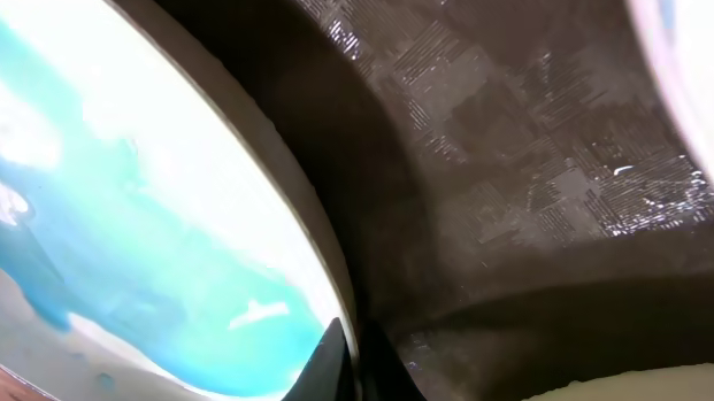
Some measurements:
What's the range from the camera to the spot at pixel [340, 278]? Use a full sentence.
The range from the camera to the spot at pixel [340, 278] is 0.081 m.

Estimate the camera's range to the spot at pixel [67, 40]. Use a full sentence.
The distance between the lens and the spot at pixel [67, 40] is 0.074 m.

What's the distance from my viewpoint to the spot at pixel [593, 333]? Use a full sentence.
Looking through the camera, the spot at pixel [593, 333] is about 0.080 m away.

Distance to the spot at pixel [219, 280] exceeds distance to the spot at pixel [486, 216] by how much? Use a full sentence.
The distance from the camera to the spot at pixel [219, 280] exceeds that to the spot at pixel [486, 216] by 0.032 m.

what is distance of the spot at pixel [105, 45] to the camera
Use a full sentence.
From where the picture was taken, the spot at pixel [105, 45] is about 0.071 m away.

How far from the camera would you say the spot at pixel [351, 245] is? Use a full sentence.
The distance between the lens and the spot at pixel [351, 245] is 0.087 m.

